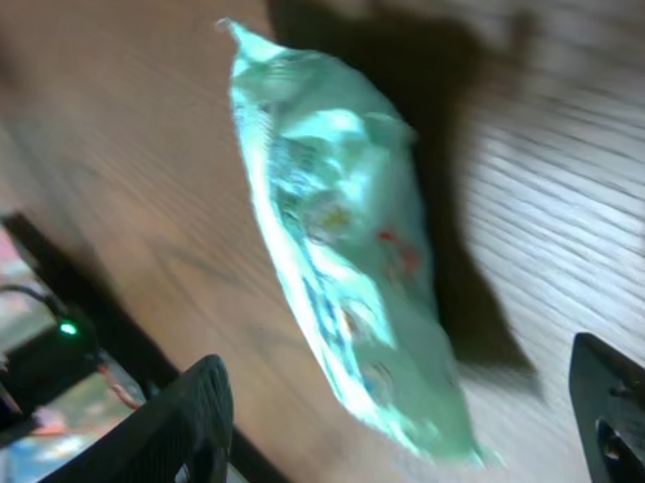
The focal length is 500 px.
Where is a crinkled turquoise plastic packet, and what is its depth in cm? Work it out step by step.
Location: (325, 137)
Edge pixels: (274, 261), (422, 229)
Apparent span = √((422 - 274)² + (261 - 229)²) = 151 px
Physical span ≈ 3.7 cm
Distance from the camera = focal length · physical span / apparent span = 500 · 3.7 / 151 = 12.3 cm
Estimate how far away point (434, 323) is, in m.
0.128
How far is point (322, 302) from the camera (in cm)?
11.8
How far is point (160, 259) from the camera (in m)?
0.304
